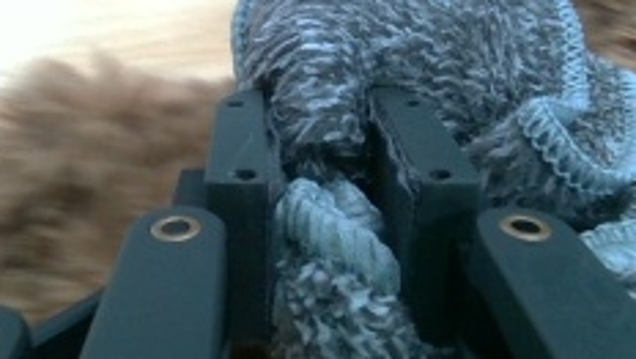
> Which of the two, the spot at <26, 58> or the spot at <319, 250>, is further from the camera?
That would be the spot at <26, 58>.
> Which of the two, the spot at <590, 143> or the spot at <439, 171>, is further from the camera?
That would be the spot at <590, 143>.
> Which of the two, the spot at <478, 108> or the spot at <250, 300>, is further from the camera?
That would be the spot at <478, 108>.
> How far off is the grey knit at <344, 113> from whoever took this picture?
Somewhere near 0.103 m.
> how far away is the spot at <242, 316> from the camera in this shot
Roughly 0.086 m from the viewpoint.
